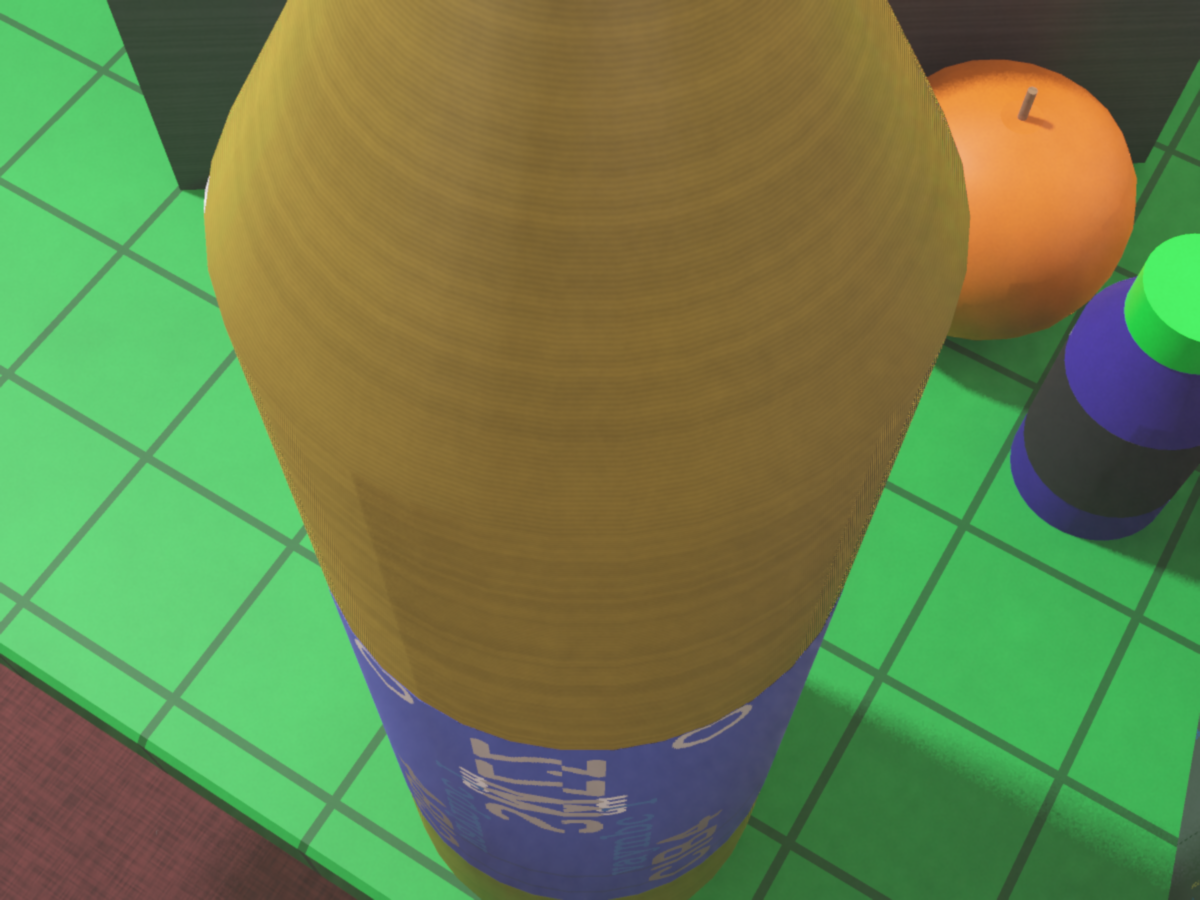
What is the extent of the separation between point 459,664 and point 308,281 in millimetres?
67

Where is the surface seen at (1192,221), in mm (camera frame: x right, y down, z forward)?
(182, -70, 457)

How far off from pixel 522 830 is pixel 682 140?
17.3 centimetres

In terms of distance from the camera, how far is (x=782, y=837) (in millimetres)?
370

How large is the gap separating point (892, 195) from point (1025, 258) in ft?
0.815

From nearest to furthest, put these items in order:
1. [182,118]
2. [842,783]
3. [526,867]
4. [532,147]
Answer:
1. [532,147]
2. [526,867]
3. [842,783]
4. [182,118]

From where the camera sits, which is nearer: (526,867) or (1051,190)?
(526,867)

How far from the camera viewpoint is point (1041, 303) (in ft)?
1.291

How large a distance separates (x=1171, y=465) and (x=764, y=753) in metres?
0.153

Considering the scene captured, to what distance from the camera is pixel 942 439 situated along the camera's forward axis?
422mm

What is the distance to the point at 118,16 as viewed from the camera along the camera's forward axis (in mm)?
393

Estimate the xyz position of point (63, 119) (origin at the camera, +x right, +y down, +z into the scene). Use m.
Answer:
(-0.169, -0.104, 0.471)

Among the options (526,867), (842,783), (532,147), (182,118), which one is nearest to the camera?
(532,147)

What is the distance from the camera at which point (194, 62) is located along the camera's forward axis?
410 mm

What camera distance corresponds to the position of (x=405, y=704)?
9.25 inches

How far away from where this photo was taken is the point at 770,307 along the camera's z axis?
14.2 centimetres

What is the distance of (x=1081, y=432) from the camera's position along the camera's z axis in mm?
371

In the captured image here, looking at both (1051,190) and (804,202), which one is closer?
(804,202)

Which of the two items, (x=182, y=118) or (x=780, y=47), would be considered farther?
(x=182, y=118)

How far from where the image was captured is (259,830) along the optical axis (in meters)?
0.386

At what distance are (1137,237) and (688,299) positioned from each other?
0.356 metres

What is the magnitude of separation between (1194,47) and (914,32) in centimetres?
8.2

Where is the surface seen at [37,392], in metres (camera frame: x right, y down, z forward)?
(-0.160, -0.016, 0.426)
